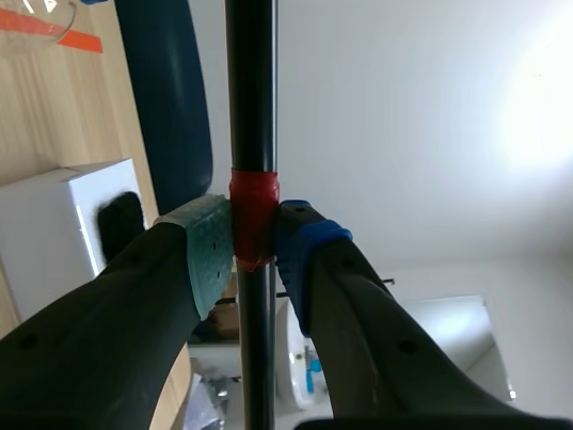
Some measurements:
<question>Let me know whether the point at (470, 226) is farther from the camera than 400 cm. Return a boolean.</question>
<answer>false</answer>
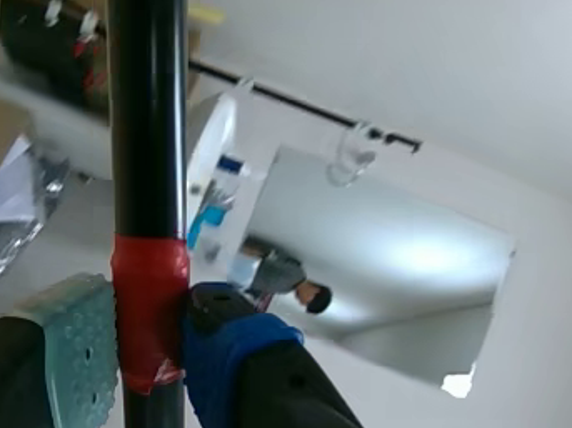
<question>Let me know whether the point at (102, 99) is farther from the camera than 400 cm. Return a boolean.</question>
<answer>false</answer>
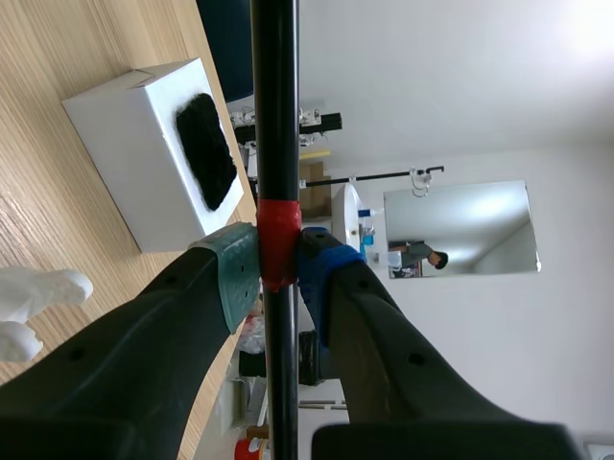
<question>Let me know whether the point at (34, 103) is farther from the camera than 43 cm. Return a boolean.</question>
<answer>false</answer>
